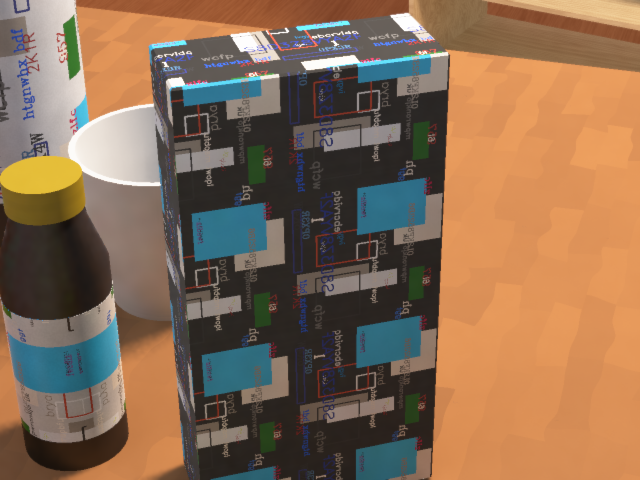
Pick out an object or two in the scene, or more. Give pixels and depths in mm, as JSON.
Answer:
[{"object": "box", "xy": [304, 246], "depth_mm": 445}]

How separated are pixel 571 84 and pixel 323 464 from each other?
425 millimetres

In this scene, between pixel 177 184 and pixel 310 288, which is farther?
pixel 310 288

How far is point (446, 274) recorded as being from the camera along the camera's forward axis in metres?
0.648

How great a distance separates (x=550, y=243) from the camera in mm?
672

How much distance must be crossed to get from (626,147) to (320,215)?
374 millimetres

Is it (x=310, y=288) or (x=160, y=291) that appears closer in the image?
(x=310, y=288)

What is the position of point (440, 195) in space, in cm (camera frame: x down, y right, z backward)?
(-1.5, 4.2, -45.1)

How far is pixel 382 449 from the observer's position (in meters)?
0.503

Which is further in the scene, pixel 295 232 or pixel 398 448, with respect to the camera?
pixel 398 448

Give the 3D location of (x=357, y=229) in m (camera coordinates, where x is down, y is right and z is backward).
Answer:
(-0.004, 0.013, -0.448)

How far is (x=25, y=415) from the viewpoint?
0.518m

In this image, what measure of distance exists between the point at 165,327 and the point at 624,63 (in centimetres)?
169.4

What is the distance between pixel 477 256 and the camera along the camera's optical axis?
662 mm

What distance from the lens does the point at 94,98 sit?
0.832 m

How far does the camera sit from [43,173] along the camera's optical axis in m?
0.479

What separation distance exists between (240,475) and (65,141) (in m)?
0.220

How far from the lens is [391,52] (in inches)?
16.72
